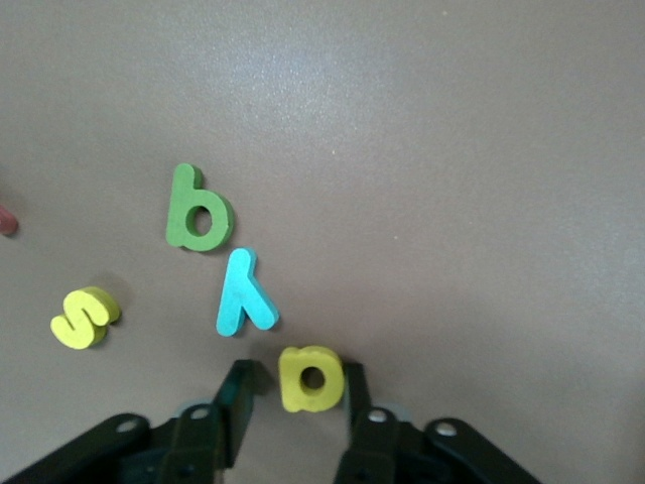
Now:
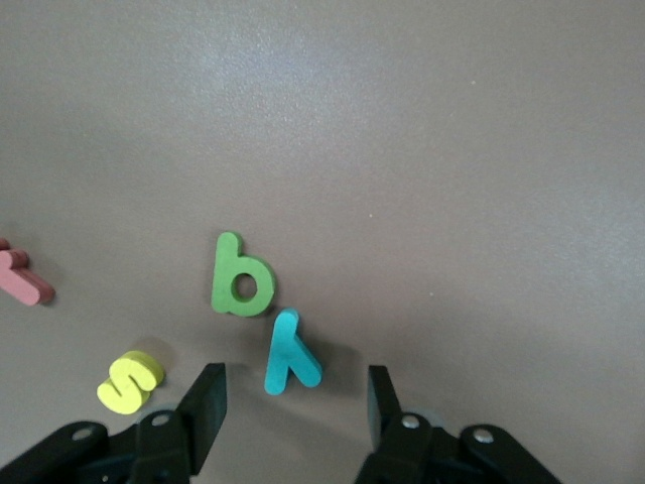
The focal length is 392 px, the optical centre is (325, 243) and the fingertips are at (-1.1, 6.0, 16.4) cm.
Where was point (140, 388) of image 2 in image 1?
[93, 323]
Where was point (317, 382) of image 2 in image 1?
[271, 325]
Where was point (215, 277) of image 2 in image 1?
[170, 209]
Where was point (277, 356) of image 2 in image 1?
[230, 295]
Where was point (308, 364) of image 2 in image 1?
[262, 305]
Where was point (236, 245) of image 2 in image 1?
[192, 177]
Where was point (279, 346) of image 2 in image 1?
[233, 284]
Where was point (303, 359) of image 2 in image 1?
[257, 300]
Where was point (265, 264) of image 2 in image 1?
[222, 198]
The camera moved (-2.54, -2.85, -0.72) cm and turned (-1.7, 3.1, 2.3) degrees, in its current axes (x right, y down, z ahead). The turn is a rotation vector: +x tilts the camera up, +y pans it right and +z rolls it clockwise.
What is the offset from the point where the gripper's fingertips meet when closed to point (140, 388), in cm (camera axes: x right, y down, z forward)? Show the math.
Match in image 1: (93, 323)
Lens distortion: small
Without the rotation = (93, 323) rotated by (1.7, -3.1, -2.3) degrees = (68, 323)
Disparity in x = 68 - 140 = -72 px
Pixels from centre = 68 - 325 = -257 px
Depth = (focal length × move right - pixels from centre × move ahead) / disparity = (392 × (-2.54) - (-257) × (-0.72)) / (-72) = (-995.68 - 185.04) / (-72) = -1180.72 / (-72) = 16.4 cm
Right of the camera = (x - centre x) × depth / focal length = (140 - 325) × 16.4 / 392 = -7.7 cm
Down from the camera = (y - centre y) × depth / focal length = (388 - 243) × 16.4 / 392 = 6.1 cm
Offset = (right, down, depth) - fingertips = (-7.7, 6.1, 16.4) - (-1.1, 6.0, 16.4) = (-6.6, 0.1, 0.0) cm
Between the fingers? no
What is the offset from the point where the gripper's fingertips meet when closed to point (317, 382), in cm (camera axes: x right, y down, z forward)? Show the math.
Match in image 1: (271, 325)
Lens distortion: small
Without the rotation = (271, 325) rotated by (1.7, -3.1, -2.3) degrees = (253, 316)
Disparity in y = 316 - 382 = -66 px
Pixels from centre = 316 - 243 = 73 px
Depth = (focal length × move down - pixels from centre × move ahead) / disparity = (392 × (-2.85) - 73 × (-0.72)) / (-66) = (-1117.2 - (-52.56)) / (-66) = -1064.64 / (-66) = 16.1 cm
Right of the camera = (x - centre x) × depth / focal length = (317 - 325) × 16.1 / 392 = -0.3 cm
Down from the camera = (y - centre y) × depth / focal length = (382 - 243) × 16.1 / 392 = 5.7 cm
Offset = (right, down, depth) - fingertips = (-0.3, 5.7, 16.1) - (-1.1, 6.0, 16.4) = (0.8, -0.3, -0.3) cm
Between the fingers? yes
